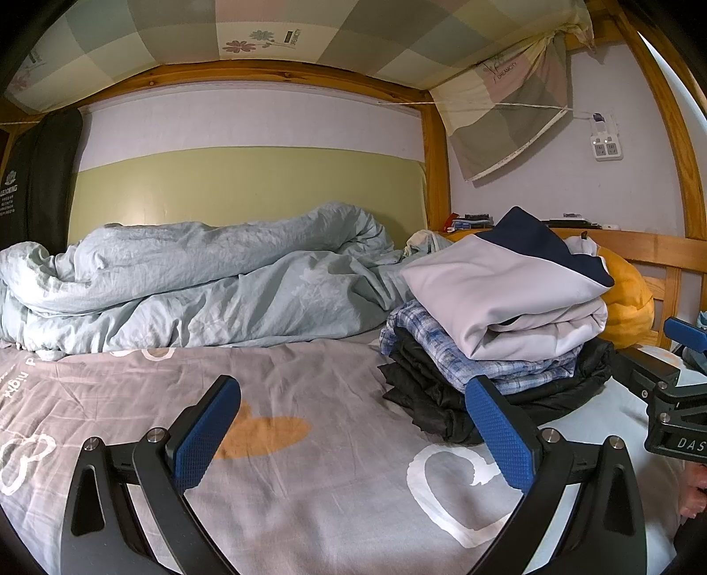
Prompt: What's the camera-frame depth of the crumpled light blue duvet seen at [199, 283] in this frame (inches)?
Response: 19.4 in

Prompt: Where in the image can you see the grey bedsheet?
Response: [309, 487]

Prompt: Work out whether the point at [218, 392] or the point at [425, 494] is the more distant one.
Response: The point at [425, 494]

